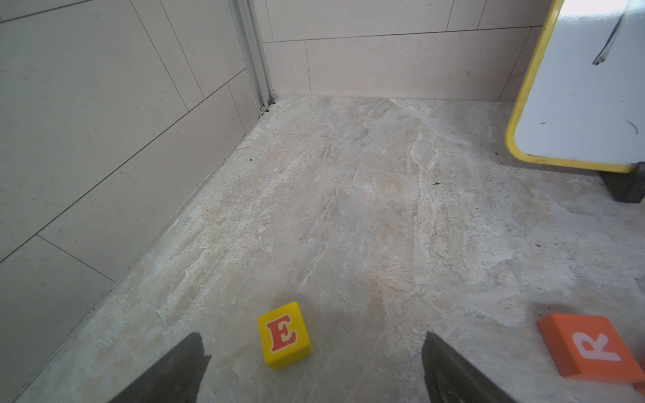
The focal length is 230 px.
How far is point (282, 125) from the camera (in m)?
0.36
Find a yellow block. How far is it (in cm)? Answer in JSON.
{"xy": [283, 330], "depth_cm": 14.4}
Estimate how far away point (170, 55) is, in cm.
28.2
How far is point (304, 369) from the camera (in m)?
0.15
